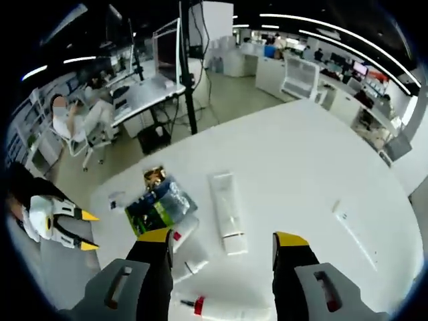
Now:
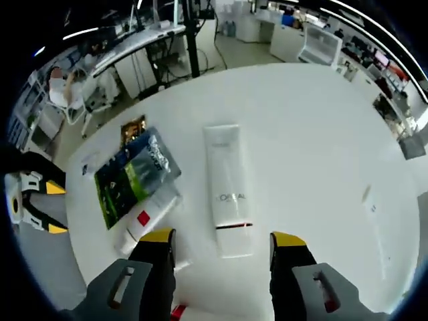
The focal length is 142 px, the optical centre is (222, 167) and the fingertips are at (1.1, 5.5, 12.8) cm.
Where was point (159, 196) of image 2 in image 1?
[185, 222]
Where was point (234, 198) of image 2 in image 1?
[232, 220]
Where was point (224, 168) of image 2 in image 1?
[225, 203]
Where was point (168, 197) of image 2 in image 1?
[192, 222]
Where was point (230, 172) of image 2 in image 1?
[228, 205]
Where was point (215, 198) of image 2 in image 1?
[221, 221]
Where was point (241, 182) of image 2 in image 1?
[235, 210]
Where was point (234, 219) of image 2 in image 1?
[233, 231]
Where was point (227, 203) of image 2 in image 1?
[228, 223]
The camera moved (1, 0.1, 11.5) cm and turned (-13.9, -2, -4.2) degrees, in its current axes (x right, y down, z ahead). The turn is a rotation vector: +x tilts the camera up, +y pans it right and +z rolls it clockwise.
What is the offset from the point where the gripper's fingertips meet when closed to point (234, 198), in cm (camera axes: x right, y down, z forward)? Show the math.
Match in image 1: (232, 220)
Lens distortion: too large to triangulate
Depth ≈ 15.4 cm
Right of the camera = (x - centre x) × depth / focal length = (234 - 222) × 15.4 / 142 = 1.3 cm
Down from the camera = (y - centre y) × depth / focal length = (198 - 167) × 15.4 / 142 = 3.4 cm
From the fingertips = (right, down, depth) - fingertips = (1.3, 3.4, 15.4) - (1.1, 5.5, 12.8) = (0.2, -2.1, 2.6) cm
Between the fingers? no
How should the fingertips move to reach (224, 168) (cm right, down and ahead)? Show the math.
Match in image 1: (225, 203)
Lens distortion: small
Without the rotation = (225, 203) rotated by (13.9, 2, 4.2) degrees = (228, 168)
Parallax in x = 228 - 224 = 4 px, too small to triangulate
Depth ≈ 17.8 cm
Right of the camera = (x - centre x) × depth / focal length = (224 - 222) × 17.8 / 142 = 0.3 cm
Down from the camera = (y - centre y) × depth / focal length = (168 - 167) × 17.8 / 142 = 0.1 cm
From the fingertips = (right, down, depth) - fingertips = (0.3, 0.1, 17.8) - (1.1, 5.5, 12.8) = (-0.8, -5.4, 5.0) cm
Between the fingers? no
